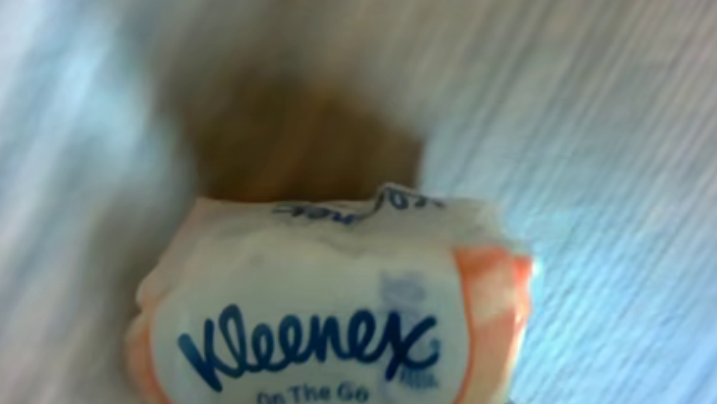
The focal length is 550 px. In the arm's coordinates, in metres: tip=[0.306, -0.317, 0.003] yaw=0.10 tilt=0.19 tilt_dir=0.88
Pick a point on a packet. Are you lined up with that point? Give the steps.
Packet: pixel (325, 337)
Going straight down, the gripper lands at: (344, 351)
Gap right in the image ≈ -0.006 m
Gap up in the image ≈ 0.025 m
Image right, in the arm's axes = (cos(yaw), sin(yaw)) = (cos(0.10), sin(0.10)) = (0.995, 0.100)
Image up, in the arm's axes = (-sin(yaw), cos(yaw)) = (-0.100, 0.995)
Move = gap right × image right + gap up × image up = -0.006 × (0.995, 0.100) + 0.025 × (-0.100, 0.995) = (-0.008, 0.024) m
New position = tip + move = (0.306, -0.317) + (-0.008, 0.024) = (0.298, -0.293) m
Distance to move = √((-0.008)² + 0.024²) = 0.025 m
Lined up (within 0.02 m)? 0.025 ≥ 0.02, so no
